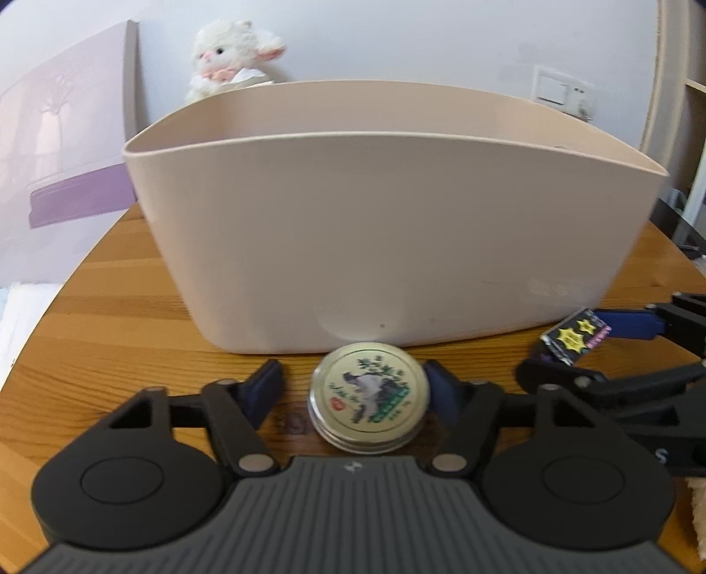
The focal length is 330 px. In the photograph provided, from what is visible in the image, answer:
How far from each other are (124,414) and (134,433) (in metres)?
0.020

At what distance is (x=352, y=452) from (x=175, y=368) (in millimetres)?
114

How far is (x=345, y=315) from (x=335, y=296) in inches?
0.51

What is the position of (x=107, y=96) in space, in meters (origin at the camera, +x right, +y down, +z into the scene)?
(-0.462, -0.362, 0.407)

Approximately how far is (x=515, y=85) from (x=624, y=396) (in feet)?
2.161

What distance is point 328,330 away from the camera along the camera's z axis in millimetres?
153

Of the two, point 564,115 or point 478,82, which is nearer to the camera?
point 564,115

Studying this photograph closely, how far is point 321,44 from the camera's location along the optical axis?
466 mm

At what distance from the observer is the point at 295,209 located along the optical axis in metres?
0.103

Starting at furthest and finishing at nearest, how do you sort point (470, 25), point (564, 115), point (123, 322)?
point (470, 25)
point (564, 115)
point (123, 322)

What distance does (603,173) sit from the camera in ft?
0.329

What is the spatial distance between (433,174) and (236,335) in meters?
0.117

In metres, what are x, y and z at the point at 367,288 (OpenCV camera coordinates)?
(0.006, 0.000, 0.134)

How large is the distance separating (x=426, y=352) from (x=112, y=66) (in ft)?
2.294

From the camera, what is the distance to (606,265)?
148 millimetres

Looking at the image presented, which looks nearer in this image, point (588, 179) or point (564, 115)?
point (588, 179)

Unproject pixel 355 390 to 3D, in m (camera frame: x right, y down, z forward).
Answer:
(0.001, 0.042, 0.133)

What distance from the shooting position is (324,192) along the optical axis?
0.100 metres

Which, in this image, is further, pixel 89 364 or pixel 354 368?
pixel 89 364

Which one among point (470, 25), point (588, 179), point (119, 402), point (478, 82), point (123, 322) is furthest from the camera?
point (478, 82)

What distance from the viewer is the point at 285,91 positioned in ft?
0.785

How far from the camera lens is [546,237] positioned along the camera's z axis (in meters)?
0.122

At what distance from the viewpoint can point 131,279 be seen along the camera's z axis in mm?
229
